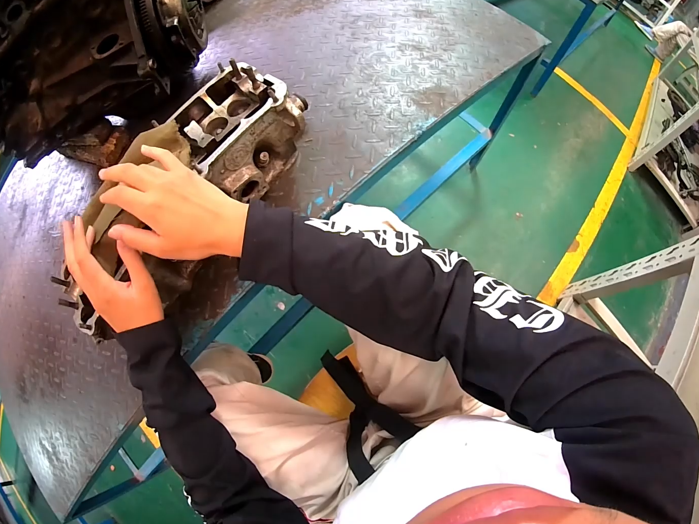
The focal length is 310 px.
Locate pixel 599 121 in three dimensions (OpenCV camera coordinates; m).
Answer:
(1.421, -0.839, 1.243)

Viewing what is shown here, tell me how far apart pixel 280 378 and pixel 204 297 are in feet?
2.71

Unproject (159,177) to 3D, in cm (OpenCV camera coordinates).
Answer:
(-17.4, -7.4, 23.8)

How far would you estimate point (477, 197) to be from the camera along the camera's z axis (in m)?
1.16

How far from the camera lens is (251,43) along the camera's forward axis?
548 mm

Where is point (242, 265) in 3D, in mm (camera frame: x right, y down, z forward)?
(-94, 3, 266)

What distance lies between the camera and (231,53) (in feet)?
1.78

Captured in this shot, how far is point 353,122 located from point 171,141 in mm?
278

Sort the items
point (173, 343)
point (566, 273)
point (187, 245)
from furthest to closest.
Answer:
point (566, 273) → point (173, 343) → point (187, 245)

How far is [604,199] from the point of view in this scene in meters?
1.11

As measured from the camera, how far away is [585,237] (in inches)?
42.08

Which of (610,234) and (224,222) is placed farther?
(610,234)

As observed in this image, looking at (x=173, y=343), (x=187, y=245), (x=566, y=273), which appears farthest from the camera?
(x=566, y=273)

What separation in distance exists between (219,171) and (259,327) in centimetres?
84.6

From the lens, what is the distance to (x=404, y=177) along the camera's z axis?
1.18 metres

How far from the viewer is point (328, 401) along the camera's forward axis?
0.60m

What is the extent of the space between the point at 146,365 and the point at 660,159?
6.962 ft

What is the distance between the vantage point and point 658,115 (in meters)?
1.15

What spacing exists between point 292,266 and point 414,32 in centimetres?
57.2

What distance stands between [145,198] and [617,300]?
160.6 cm

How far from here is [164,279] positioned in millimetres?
356

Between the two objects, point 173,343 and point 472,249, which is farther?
point 472,249

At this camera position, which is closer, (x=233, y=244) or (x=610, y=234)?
(x=233, y=244)
